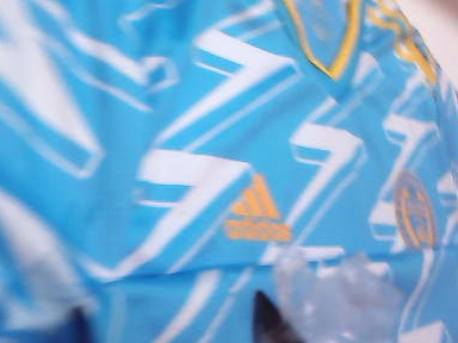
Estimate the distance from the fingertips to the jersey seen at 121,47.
Approx. 5.9 inches
